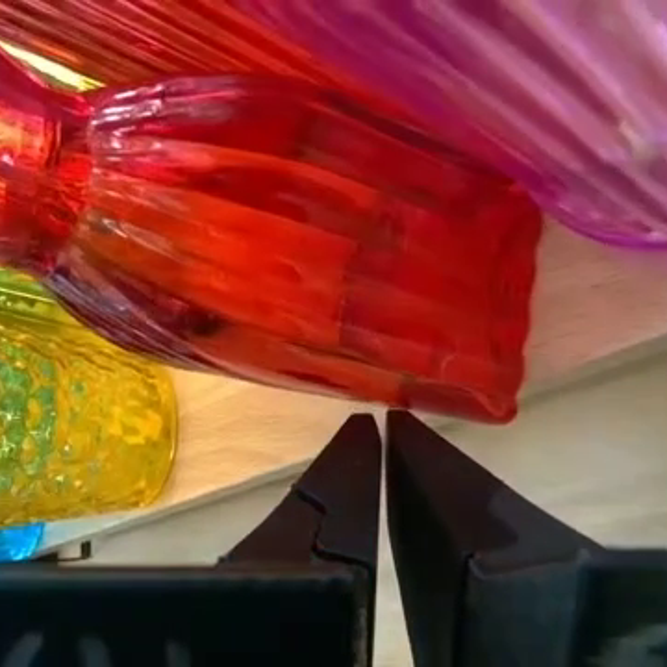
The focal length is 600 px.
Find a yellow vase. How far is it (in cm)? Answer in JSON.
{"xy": [26, 432], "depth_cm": 18.5}
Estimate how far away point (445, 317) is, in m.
0.119
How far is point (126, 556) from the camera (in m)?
0.329
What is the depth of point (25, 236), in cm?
9.9
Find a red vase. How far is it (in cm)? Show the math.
Location: (282, 247)
Edges: (163, 358), (227, 76)
Apparent span = √((227 - 163)² + (358 - 76)²) = 289 px
Physical span ≈ 5.0 cm
Depth = focal length × physical span / apparent span = 600 × 5.0 / 289 = 10.4 cm
